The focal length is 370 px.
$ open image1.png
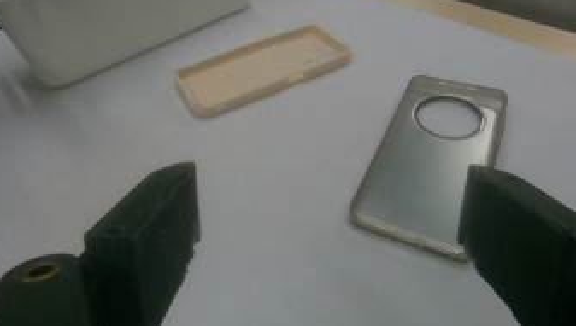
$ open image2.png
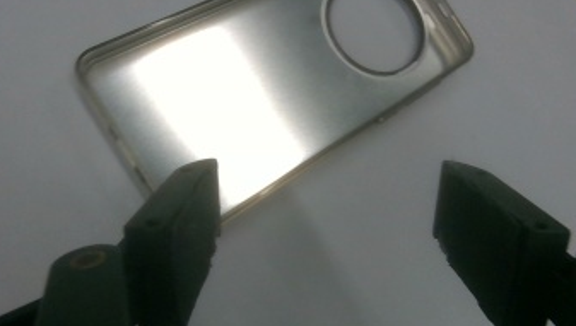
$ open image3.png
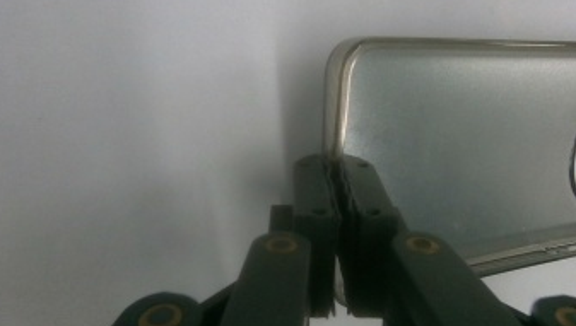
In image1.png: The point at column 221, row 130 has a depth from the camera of 31.7 cm.
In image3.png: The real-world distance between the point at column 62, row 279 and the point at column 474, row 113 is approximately 13.3 cm.
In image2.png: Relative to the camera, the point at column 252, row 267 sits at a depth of 14.4 cm.
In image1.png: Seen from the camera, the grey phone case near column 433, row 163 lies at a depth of 27.0 cm.
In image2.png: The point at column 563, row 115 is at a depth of 21.0 cm.
